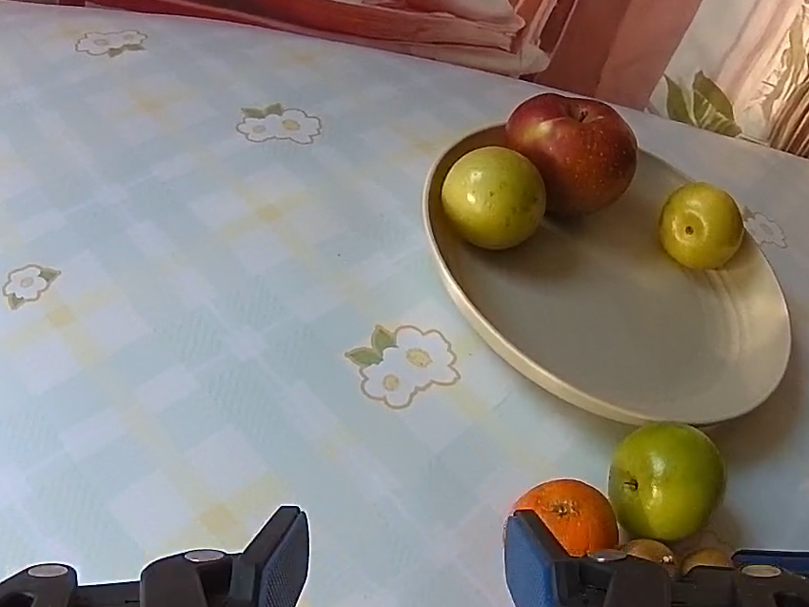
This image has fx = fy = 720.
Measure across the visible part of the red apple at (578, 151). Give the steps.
Real size ≈ 6.4 cm
Edges: (541, 94), (611, 203)
Apparent size = sqrt((611 - 541)^2 + (203 - 94)^2) = 130 px
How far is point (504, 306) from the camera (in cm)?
31.7
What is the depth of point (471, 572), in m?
0.242
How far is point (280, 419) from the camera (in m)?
0.262
